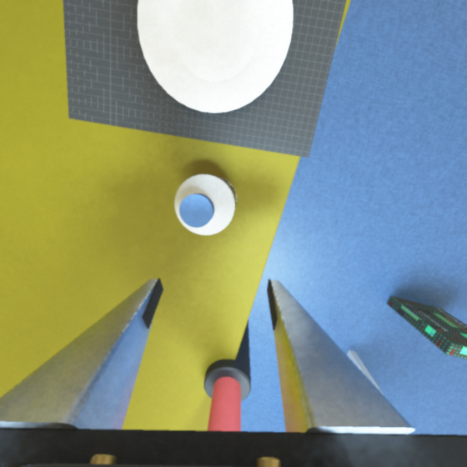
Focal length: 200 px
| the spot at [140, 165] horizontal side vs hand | left |
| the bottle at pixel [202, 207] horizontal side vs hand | left |
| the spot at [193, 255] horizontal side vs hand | left |
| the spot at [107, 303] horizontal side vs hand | left |
